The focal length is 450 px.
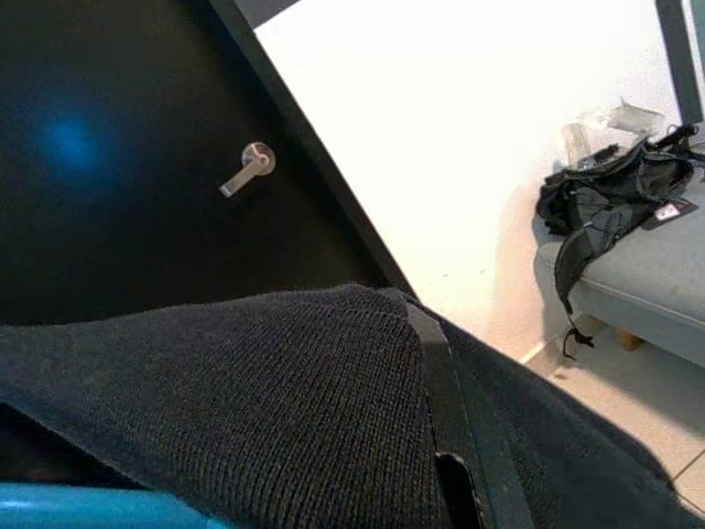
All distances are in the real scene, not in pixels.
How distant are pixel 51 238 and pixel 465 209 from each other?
2.699 feet

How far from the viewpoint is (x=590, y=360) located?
3.854 ft

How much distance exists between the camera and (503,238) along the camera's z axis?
1.04 m

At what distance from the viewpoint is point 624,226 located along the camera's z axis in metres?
0.89

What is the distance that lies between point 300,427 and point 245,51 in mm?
830

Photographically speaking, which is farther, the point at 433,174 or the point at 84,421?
the point at 433,174

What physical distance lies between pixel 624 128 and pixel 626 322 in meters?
0.40

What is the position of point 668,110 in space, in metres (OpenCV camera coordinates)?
(0.789, -0.369, 1.120)

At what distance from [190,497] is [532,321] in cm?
116.3

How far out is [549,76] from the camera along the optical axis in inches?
38.83

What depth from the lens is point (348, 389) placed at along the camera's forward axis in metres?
0.07

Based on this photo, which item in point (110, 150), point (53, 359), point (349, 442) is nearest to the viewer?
point (349, 442)

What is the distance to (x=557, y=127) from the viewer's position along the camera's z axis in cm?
102.1

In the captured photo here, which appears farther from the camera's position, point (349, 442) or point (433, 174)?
point (433, 174)

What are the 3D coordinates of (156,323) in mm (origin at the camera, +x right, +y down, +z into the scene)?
(-42, 14, 97)

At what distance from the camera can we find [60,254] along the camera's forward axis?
32.91 inches

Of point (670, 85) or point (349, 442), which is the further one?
point (670, 85)

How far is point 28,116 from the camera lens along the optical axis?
76.3 cm

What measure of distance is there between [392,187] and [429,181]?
0.278 feet

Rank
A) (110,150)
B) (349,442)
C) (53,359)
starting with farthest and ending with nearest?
(110,150), (53,359), (349,442)

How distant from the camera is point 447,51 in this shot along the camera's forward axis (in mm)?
896

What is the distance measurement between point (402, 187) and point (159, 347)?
867 mm

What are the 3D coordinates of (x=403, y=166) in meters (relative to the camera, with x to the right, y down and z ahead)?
(0.105, -0.187, 0.918)
